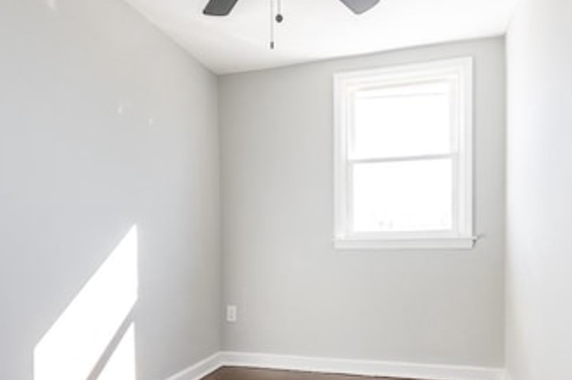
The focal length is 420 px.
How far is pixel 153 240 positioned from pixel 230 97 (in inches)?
57.5

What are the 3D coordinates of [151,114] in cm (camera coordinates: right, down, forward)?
(-83, -44, 271)

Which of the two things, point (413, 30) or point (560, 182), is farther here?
point (413, 30)

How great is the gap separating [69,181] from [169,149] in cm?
90

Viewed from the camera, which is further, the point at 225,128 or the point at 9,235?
the point at 225,128

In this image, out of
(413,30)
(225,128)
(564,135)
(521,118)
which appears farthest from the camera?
(225,128)

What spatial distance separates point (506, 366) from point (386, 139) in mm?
1800

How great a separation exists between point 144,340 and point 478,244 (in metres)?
2.29

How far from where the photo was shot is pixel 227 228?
3426mm

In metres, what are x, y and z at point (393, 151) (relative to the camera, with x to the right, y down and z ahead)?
(0.81, -0.26, 3.19)

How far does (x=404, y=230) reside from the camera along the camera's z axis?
3.06 meters

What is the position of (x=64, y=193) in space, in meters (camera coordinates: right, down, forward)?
(-1.02, 0.03, 1.97)

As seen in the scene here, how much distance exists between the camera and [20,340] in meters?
1.66

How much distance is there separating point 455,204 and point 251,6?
6.04 ft

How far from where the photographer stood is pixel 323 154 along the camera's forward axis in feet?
10.7

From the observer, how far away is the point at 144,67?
2.68m

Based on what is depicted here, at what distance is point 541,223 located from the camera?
1889 millimetres

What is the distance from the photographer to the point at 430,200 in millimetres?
3060

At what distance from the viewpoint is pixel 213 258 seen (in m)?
3.28

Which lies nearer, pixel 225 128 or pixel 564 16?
pixel 564 16

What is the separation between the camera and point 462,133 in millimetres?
2998

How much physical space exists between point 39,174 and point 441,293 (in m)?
2.53

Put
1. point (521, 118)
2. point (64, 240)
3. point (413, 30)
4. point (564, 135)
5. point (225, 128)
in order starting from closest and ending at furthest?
1. point (564, 135)
2. point (64, 240)
3. point (521, 118)
4. point (413, 30)
5. point (225, 128)
